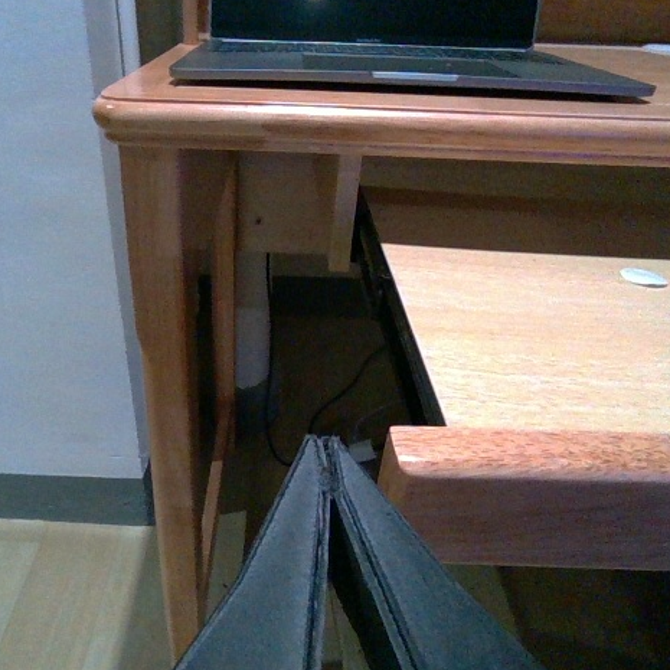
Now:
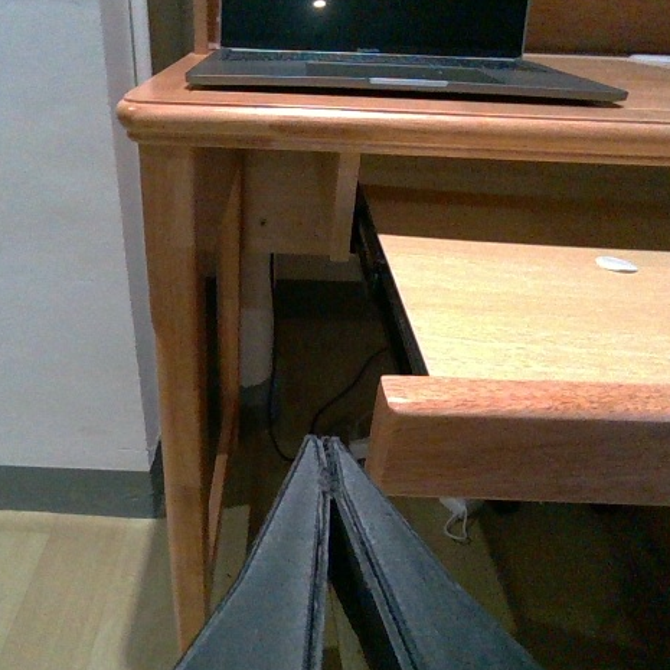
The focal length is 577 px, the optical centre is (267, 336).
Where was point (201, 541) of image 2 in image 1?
[193, 560]
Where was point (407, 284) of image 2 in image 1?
[415, 304]
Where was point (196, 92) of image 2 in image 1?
[182, 88]
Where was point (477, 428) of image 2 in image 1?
[504, 492]
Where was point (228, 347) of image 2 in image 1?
[223, 349]
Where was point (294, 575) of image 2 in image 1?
on the gripper
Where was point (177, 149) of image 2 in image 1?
[161, 150]
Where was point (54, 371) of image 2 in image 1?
[41, 376]
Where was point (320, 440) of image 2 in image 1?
on the gripper
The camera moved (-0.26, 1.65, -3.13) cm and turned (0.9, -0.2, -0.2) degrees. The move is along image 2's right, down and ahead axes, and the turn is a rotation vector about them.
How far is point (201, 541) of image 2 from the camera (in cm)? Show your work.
Match in image 1: (193, 560)
Lens distortion: small
Corrected for the turn = (193, 560) rotated by (-0.9, 0.2, 0.2) degrees = (194, 570)
Parallax in y = 570 - 541 = 29 px
Pixels from centre = 570 - 336 = 234 px
Depth = (focal length * move down - pixels from centre * move ahead) / parallax = (577 * 1.65 - 234 * (-3.13)) / 29 = (952.05 - (-732.42)) / 29 = 1684.47 / 29 = 58.1 cm
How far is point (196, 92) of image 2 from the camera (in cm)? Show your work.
Match in image 1: (182, 88)
Lens distortion: small
Corrected for the turn = (182, 88) rotated by (-0.9, 0.2, 0.2) degrees = (185, 98)
Parallax in x = 185 - 196 = -11 px
Pixels from centre = 185 - 267 = -82 px
Depth = (focal length * move right - pixels from centre * move ahead) / parallax = (577 * (-0.26) - (-82) * (-3.13)) / (-11) = (-150.02 - 256.66) / (-11) = -406.68 / (-11) = 37.0 cm
